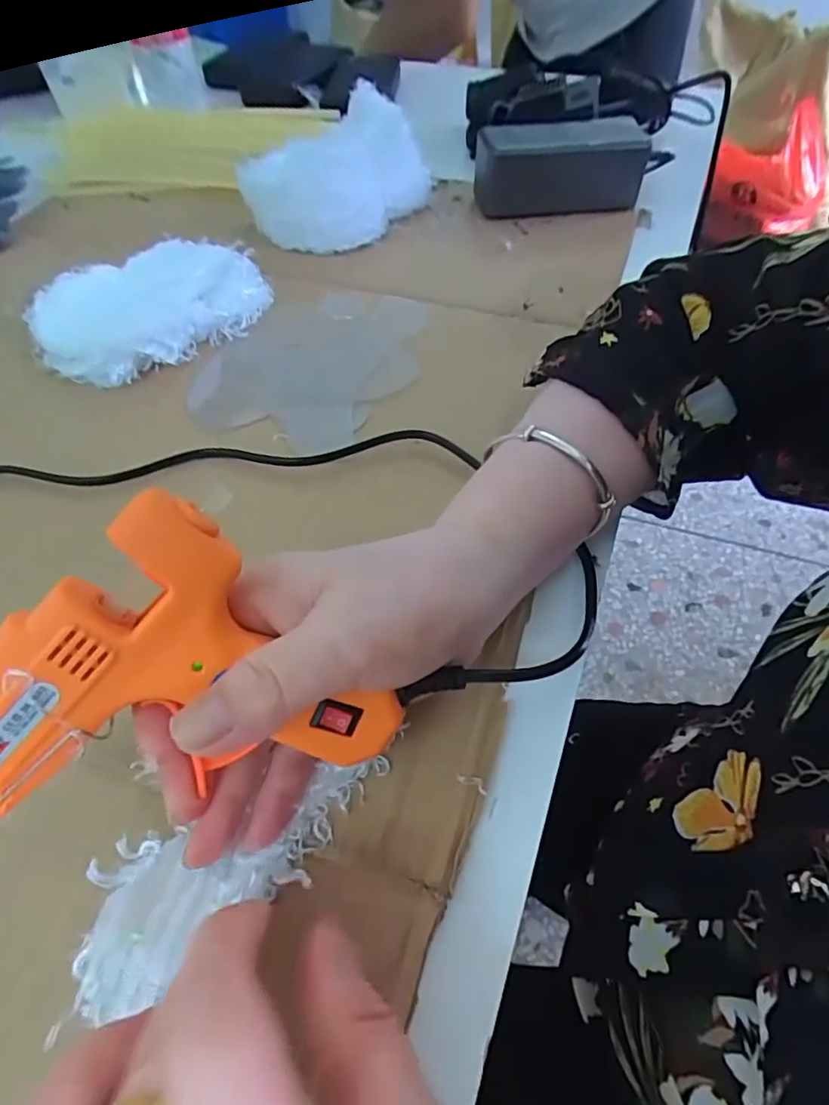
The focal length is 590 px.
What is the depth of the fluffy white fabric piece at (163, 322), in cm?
39.8
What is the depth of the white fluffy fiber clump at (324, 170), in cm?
47.1
